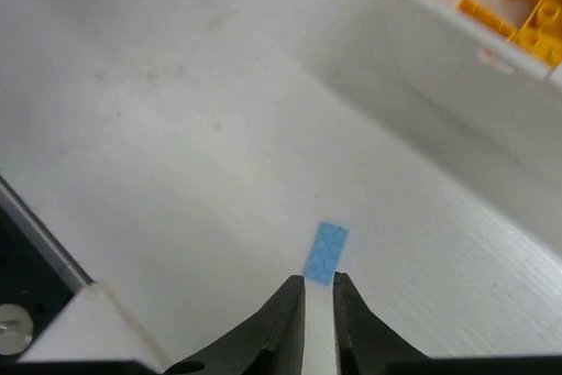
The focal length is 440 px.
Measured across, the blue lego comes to 1.6 cm.
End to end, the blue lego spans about 3.2 cm.
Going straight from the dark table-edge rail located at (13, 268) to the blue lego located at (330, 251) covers 18.7 cm.
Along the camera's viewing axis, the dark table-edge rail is 25.1 cm out.
